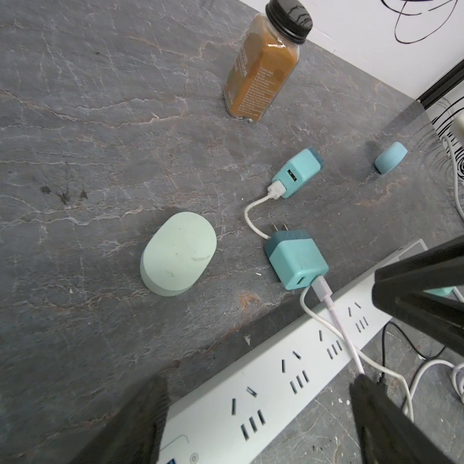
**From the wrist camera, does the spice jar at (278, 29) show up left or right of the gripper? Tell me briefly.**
Should be right.

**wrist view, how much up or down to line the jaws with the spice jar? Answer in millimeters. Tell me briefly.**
It's 135 mm up.

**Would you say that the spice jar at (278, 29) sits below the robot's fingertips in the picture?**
No.

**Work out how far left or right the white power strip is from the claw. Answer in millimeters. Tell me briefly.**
It comes to 13 mm to the left.

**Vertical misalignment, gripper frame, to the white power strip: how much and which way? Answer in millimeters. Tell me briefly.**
Moving 66 mm down aligns it.

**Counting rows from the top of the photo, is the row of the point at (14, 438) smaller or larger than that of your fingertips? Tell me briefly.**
The row number is larger for the point at (14, 438).

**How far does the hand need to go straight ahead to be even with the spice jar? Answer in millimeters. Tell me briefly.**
Approximately 212 mm.

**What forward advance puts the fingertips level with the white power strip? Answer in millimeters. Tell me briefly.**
28 mm or so.

